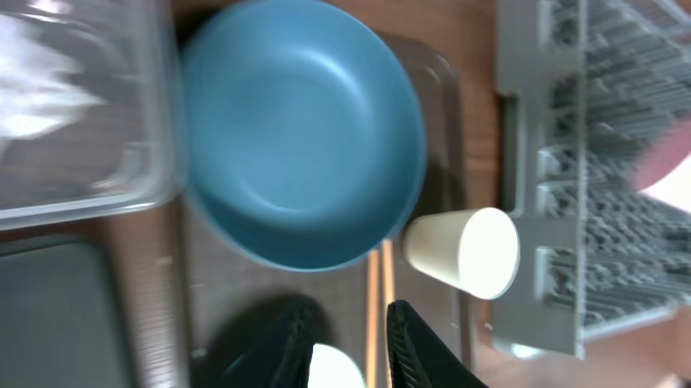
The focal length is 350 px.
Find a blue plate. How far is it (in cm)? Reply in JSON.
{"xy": [306, 139], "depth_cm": 30.6}
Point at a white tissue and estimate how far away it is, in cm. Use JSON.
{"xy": [44, 104], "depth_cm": 20.7}
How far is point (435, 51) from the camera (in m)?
0.387
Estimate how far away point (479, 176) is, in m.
0.425
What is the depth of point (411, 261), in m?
0.352
